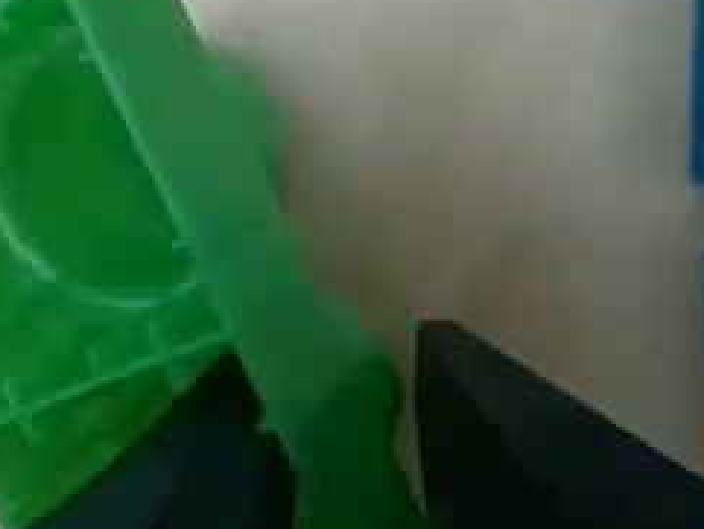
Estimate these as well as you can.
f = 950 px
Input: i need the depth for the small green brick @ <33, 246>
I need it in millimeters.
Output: It's 89 millimeters away.
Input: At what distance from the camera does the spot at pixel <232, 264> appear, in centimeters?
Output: I'd say 7.7 centimeters.
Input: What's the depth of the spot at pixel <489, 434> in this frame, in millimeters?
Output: The camera is 81 millimeters from the spot at pixel <489, 434>.
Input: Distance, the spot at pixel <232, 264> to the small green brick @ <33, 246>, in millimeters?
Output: ~24 millimeters
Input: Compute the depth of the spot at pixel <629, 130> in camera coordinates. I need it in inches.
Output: 4.1 inches, roughly.
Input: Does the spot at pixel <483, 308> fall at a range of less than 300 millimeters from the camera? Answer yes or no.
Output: yes
